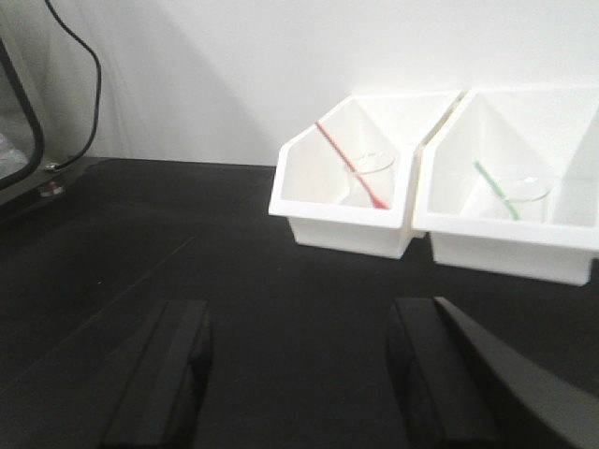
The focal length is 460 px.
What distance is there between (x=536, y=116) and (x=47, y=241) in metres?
0.667

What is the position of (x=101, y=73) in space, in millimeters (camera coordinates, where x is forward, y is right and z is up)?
(870, -368, 255)

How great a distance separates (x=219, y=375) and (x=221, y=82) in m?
0.502

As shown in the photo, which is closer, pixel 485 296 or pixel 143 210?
pixel 485 296

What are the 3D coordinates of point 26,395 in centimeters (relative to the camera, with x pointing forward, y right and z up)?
(40.5, -23.6, -16.1)

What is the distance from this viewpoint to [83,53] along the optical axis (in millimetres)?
863

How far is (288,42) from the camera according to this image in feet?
2.134

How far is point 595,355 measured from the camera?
336mm

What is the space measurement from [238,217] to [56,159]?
0.428 metres

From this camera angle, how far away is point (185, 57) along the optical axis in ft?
2.481

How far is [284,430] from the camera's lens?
0.327 m

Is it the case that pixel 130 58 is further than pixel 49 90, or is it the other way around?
pixel 49 90

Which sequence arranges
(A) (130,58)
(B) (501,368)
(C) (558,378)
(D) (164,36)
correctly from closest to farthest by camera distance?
(B) (501,368), (C) (558,378), (D) (164,36), (A) (130,58)

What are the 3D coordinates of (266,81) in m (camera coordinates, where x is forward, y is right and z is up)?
(0.702, -0.050, 0.194)

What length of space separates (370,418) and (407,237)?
203 millimetres

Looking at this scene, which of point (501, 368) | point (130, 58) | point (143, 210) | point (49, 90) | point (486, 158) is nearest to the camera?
point (501, 368)

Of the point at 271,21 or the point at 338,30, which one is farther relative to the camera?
the point at 271,21

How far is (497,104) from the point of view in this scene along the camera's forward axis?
1.800 feet

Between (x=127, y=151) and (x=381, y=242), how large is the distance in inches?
26.01

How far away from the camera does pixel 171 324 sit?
0.327 ft

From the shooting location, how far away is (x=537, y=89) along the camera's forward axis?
52.4cm

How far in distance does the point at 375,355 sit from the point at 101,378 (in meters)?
0.315

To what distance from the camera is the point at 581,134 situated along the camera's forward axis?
517 mm
